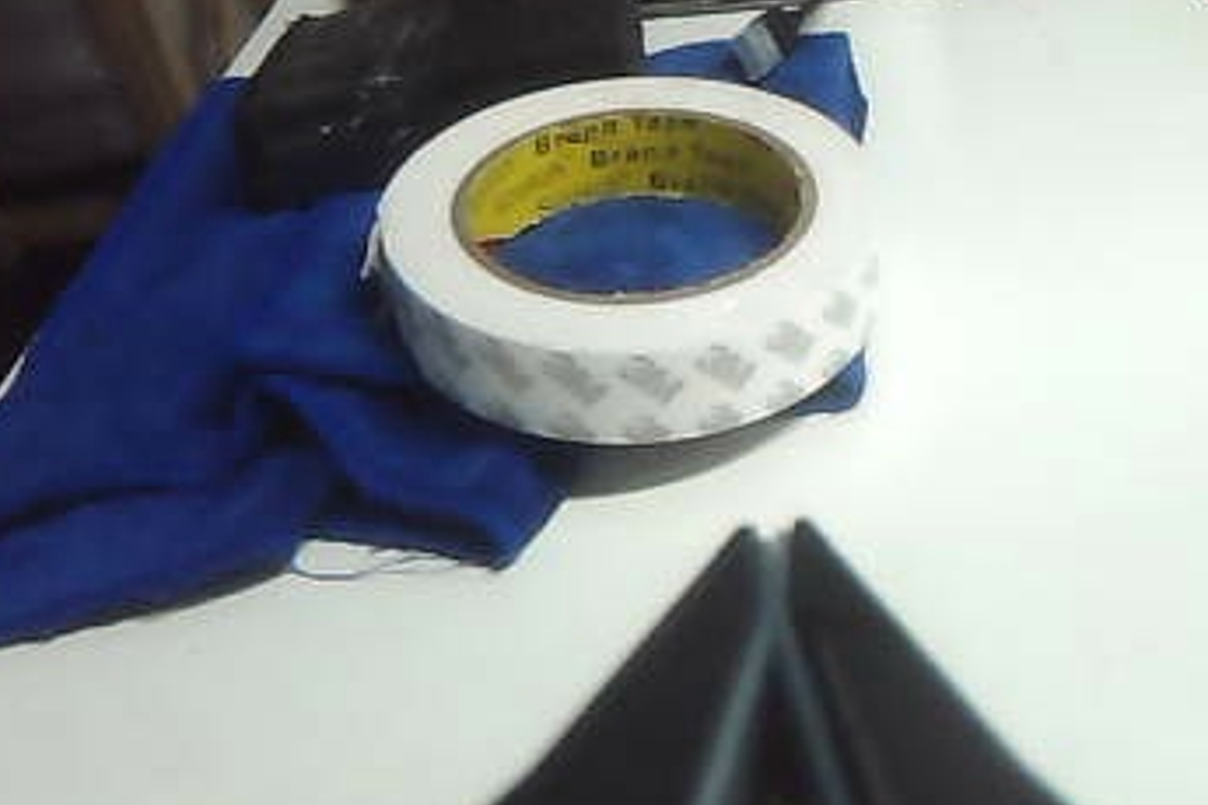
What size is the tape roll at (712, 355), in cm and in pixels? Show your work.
Real size ≈ 10.0 cm
Edges: (390, 291), (866, 232)
Apparent size = √((866 - 390)² + (291 - 232)²) = 480 px
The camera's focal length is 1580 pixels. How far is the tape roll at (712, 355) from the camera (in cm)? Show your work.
Distance from the camera = focal length × real size / apparent size = 1580 × 10.0 / 480 = 32.9 cm
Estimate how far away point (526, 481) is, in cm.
32.4
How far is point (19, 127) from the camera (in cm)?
201.5
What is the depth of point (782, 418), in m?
0.345
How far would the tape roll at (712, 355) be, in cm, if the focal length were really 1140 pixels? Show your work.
Distance from the camera = focal length × real size / apparent size = 1140 × 10.0 / 480 = 23.8 cm
